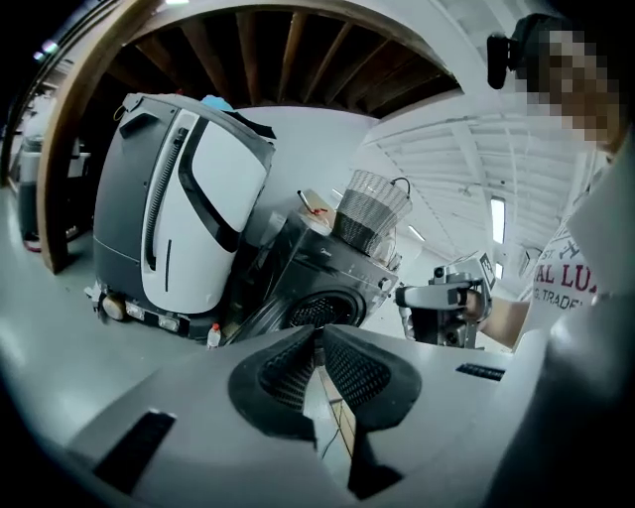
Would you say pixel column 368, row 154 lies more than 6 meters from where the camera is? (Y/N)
N
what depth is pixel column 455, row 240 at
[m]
3.55
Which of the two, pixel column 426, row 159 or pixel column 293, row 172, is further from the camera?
pixel column 426, row 159
